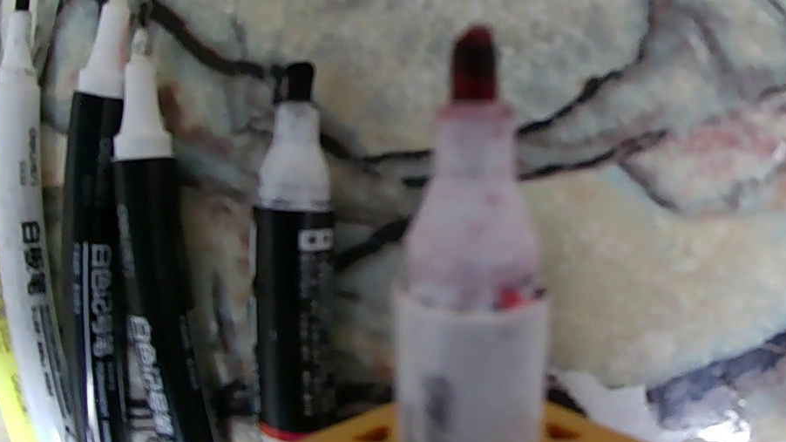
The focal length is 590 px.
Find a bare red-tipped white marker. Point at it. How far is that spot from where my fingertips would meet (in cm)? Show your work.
Where the fingertips would meet: at (439, 404), depth ≈ 9.2 cm
Bare red-tipped white marker: at (470, 300), depth ≈ 4.9 cm
Forward = object depth − fingertip depth = 4.9 − 9.2 = -4.3 cm
Right of the fingertips ≈ 0.5 cm
Down from the fingertips ≈ -3.2 cm
Straight-line distance = √(forward² + right² + down²) = √((-4.3)² + 0.5² + (-3.2)²) = 5.4 cm
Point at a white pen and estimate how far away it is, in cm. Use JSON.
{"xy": [17, 176], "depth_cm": 10.5}
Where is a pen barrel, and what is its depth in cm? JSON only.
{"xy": [149, 216], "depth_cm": 9.9}
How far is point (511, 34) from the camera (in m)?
0.103
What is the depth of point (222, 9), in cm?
11.1
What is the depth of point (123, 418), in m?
0.105
